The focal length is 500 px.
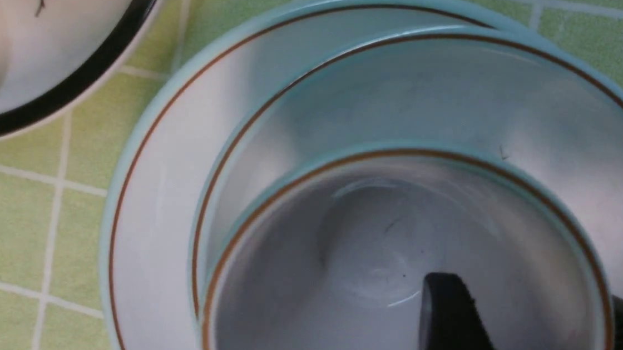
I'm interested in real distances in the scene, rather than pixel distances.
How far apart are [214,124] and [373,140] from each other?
0.053m

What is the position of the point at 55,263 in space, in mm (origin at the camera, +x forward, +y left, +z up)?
(194, 98, -34)

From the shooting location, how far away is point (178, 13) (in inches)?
7.04

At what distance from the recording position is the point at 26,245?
7.72 inches

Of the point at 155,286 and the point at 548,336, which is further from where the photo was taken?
the point at 155,286

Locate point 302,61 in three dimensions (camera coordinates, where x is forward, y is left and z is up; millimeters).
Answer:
(159, 3, 36)

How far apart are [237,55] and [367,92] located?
0.140 ft

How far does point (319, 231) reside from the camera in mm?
175

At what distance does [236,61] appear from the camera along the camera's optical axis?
0.159 metres

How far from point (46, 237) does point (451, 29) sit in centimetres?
16.4

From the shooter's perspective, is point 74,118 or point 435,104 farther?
point 74,118

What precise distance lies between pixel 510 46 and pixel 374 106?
4.5 cm

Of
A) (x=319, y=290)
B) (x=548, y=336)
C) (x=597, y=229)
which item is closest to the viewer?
(x=548, y=336)

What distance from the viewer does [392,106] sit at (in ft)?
0.534

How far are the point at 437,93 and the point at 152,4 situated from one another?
95 mm

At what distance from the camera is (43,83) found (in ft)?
0.559

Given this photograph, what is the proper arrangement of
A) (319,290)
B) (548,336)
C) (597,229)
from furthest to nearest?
1. (319,290)
2. (597,229)
3. (548,336)

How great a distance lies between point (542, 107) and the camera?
0.497 ft

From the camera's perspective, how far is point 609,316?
0.094 metres

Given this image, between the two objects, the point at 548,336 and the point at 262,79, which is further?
the point at 262,79

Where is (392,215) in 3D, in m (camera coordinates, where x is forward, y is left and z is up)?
(0.172, -0.028, -0.014)

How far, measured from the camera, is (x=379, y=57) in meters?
0.158

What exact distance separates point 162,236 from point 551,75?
132mm
